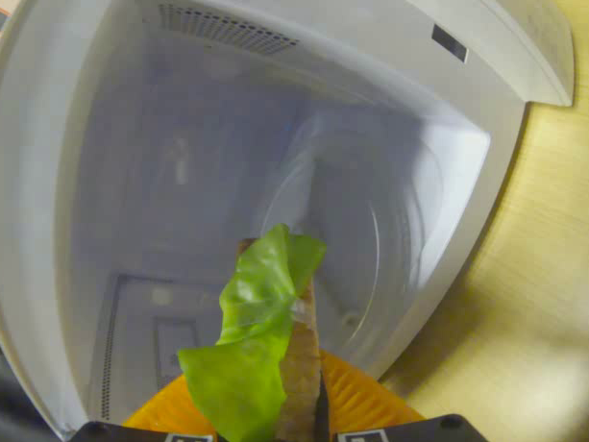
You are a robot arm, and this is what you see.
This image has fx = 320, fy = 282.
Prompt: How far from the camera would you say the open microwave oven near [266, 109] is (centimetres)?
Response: 38.2

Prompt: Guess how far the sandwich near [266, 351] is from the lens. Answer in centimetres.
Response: 9.7

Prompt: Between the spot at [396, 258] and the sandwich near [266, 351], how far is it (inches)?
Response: 5.5

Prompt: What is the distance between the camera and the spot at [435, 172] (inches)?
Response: 7.4

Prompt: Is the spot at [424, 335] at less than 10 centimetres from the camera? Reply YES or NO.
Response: NO

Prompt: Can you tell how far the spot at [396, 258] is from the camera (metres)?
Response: 0.210

